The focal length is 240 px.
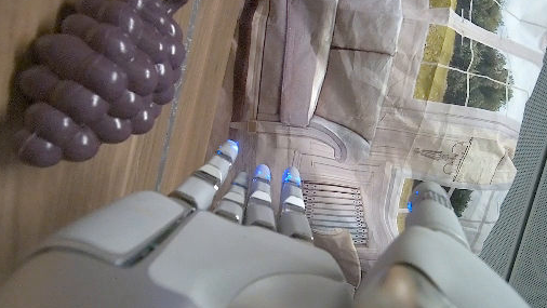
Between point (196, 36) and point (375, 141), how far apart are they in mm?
456

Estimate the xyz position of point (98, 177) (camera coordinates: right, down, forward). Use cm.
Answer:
(-14.8, 2.0, 21.4)

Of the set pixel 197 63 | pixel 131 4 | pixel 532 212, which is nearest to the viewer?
pixel 131 4

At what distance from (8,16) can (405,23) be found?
63.0 centimetres

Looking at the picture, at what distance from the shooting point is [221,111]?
583 millimetres

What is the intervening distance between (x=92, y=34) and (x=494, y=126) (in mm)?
749

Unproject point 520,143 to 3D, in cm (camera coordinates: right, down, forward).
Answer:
(119.2, -4.7, 110.8)

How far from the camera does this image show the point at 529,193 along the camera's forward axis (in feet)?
3.619

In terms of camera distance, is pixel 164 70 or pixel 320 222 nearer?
pixel 164 70

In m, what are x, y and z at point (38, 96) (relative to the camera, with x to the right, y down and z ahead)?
(-0.116, -0.026, 0.128)

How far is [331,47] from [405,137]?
27.3cm

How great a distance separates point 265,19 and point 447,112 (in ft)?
1.525

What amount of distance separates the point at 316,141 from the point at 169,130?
0.334 m

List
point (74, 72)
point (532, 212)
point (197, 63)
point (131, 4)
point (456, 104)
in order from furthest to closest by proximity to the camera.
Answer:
1. point (532, 212)
2. point (456, 104)
3. point (197, 63)
4. point (131, 4)
5. point (74, 72)

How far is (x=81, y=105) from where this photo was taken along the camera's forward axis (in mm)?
130

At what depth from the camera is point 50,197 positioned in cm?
16.7

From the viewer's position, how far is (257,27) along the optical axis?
568mm

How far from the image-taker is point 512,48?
1.973 ft

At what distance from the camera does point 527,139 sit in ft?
3.631

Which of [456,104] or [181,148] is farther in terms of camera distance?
[456,104]

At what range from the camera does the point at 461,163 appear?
0.578 metres

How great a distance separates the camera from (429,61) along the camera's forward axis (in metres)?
0.542

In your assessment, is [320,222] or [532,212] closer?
[320,222]
